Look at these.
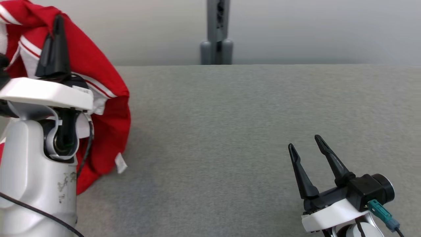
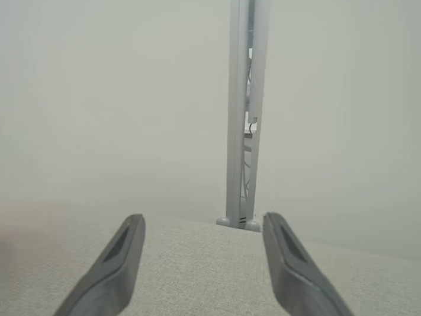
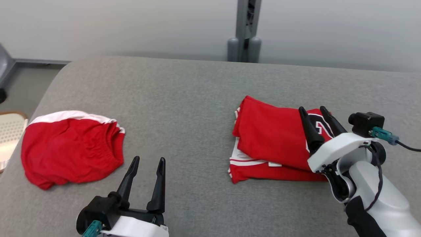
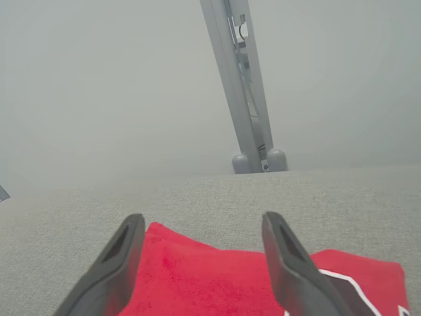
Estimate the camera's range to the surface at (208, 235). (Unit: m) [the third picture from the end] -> 0.426 m
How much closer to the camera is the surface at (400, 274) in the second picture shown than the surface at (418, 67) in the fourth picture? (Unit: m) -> 0.125 m
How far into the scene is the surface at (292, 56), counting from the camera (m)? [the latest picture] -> 0.523 m
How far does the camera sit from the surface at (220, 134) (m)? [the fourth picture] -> 0.640 m
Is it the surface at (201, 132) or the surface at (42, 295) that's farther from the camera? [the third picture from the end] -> the surface at (201, 132)
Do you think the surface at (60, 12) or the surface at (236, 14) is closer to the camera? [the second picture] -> the surface at (236, 14)
